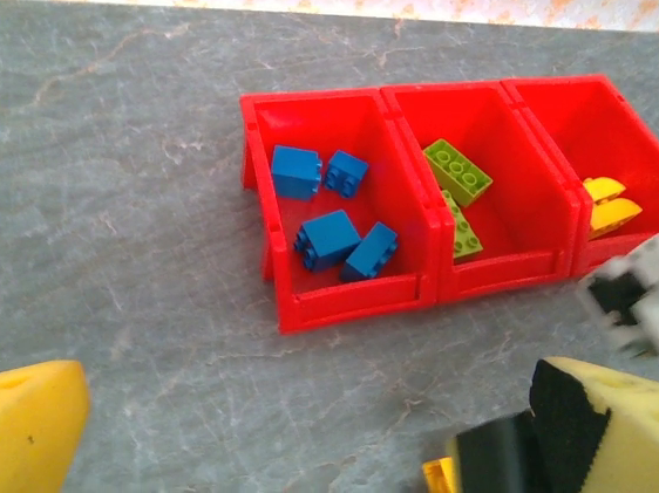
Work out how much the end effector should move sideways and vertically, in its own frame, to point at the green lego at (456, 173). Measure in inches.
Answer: right 5.6 inches, then down 3.1 inches
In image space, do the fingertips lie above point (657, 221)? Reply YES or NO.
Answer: NO
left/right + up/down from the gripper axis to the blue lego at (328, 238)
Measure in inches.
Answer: right 0.8 inches, then down 3.9 inches
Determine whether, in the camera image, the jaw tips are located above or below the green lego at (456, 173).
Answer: below
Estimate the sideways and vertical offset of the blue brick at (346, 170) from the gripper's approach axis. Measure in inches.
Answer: right 1.5 inches, then down 2.6 inches
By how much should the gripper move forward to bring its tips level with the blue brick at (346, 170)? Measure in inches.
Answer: roughly 12.0 inches
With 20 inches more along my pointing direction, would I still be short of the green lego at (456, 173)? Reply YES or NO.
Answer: NO
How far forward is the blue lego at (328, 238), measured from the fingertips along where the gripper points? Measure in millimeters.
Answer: roughly 243 millimeters
